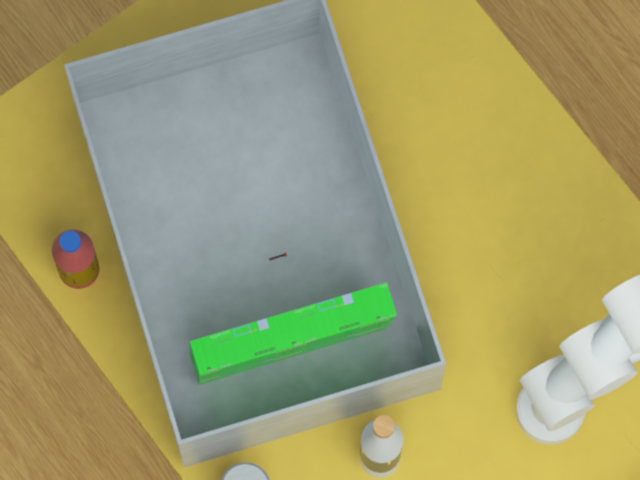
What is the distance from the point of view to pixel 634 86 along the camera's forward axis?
16.507 ft

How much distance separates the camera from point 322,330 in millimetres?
3789

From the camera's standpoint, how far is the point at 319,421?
3.926 meters

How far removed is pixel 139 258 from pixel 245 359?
0.333m

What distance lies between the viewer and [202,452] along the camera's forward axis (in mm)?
3881

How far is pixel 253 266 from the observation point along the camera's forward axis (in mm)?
4026

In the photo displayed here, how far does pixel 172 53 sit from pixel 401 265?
1.555 ft

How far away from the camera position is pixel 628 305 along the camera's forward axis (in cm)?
356.4

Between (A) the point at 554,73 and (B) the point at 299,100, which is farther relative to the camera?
(A) the point at 554,73

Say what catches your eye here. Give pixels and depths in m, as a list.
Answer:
- box [292,333]: 3.787 m

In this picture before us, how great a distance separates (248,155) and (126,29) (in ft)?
0.924

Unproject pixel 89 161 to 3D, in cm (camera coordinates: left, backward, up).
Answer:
(35.3, -407.4, 12.0)

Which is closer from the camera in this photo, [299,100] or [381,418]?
[381,418]

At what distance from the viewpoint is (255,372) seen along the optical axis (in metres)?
3.981

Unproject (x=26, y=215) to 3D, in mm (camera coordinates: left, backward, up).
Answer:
(447, -4050, 37)

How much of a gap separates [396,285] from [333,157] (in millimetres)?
224

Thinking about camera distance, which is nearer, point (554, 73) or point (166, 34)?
point (166, 34)

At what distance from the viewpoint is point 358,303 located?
3797mm
